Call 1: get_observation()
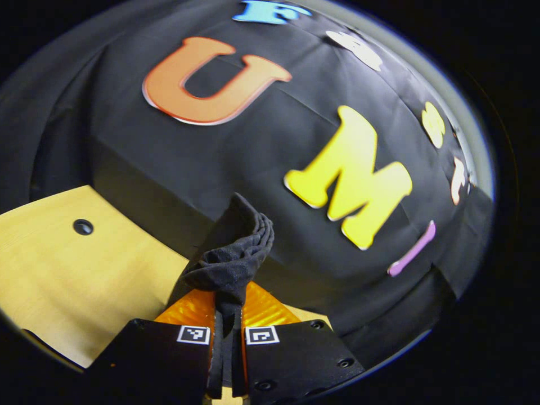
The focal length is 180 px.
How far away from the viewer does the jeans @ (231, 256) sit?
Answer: Roughly 0.099 m from the viewpoint.
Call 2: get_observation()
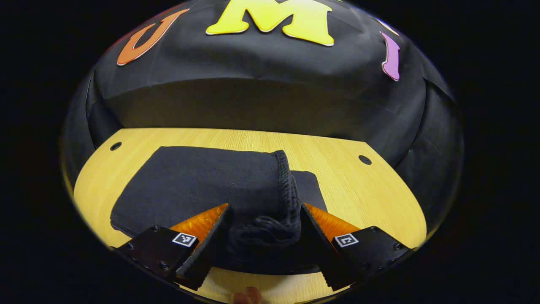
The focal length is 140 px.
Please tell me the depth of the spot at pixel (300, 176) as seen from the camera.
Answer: About 0.260 m.
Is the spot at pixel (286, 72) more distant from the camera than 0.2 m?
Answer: Yes
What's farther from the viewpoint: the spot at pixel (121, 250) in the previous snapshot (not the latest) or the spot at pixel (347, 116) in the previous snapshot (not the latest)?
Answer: The spot at pixel (347, 116) in the previous snapshot (not the latest) sits farther back.
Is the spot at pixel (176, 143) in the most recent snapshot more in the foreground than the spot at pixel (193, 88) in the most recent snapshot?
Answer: No
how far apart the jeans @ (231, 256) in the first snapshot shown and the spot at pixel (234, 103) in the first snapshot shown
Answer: Best guess: 0.347 m.
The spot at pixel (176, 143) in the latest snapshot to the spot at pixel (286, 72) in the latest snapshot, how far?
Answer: 0.364 m or so.
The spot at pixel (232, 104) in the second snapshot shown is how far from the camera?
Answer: Roughly 0.331 m.
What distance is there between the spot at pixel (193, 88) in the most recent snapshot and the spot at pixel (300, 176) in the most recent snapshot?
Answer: Straight line: 0.361 m.
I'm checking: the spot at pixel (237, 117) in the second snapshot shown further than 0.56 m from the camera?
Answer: No
